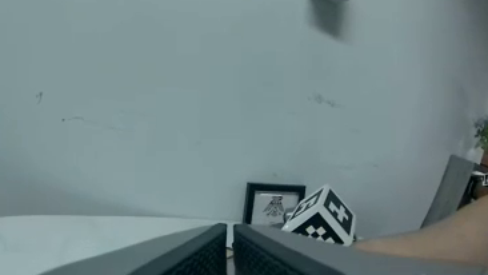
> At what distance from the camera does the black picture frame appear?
17in
